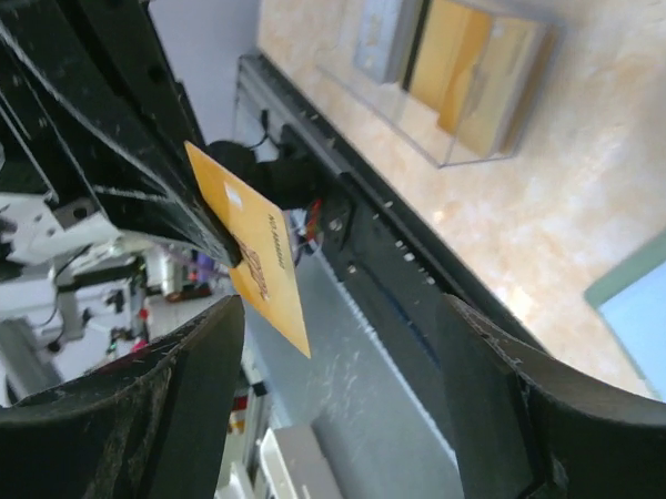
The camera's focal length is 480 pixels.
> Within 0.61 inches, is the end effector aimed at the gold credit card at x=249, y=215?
nope
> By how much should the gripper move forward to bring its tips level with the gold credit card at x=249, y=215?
2.6 centimeters
